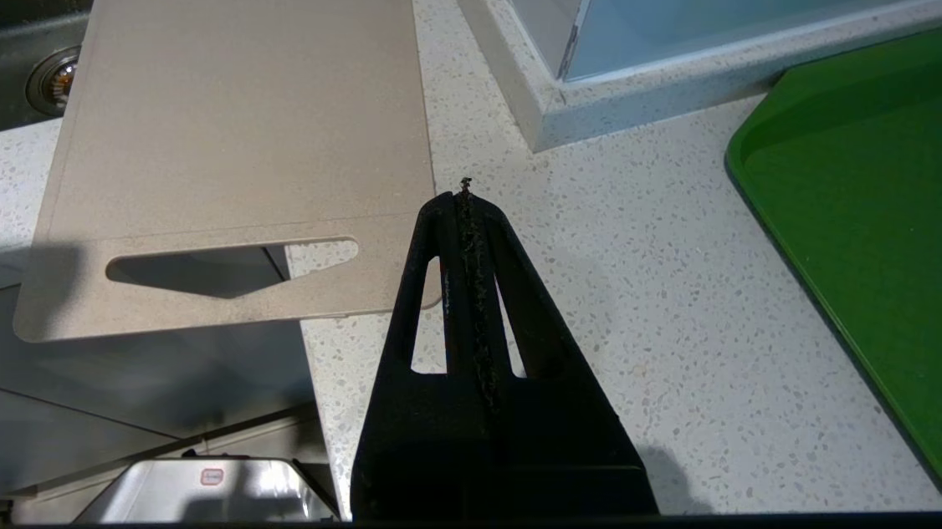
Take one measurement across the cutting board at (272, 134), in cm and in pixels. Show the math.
Physical span ≈ 24.9 cm
Endpoints: (60, 134), (427, 134)
Apparent span = 427 - 60 = 367 px
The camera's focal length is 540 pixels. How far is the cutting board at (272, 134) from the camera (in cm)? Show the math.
Distance from the camera = focal length × physical span / apparent span = 540 × 24.9 / 367 = 36.6 cm
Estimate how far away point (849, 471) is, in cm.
25.3
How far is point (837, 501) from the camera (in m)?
0.248
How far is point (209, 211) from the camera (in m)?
0.335
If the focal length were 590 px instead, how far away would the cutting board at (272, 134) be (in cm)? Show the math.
Distance from the camera = focal length × physical span / apparent span = 590 × 24.9 / 367 = 40.0 cm
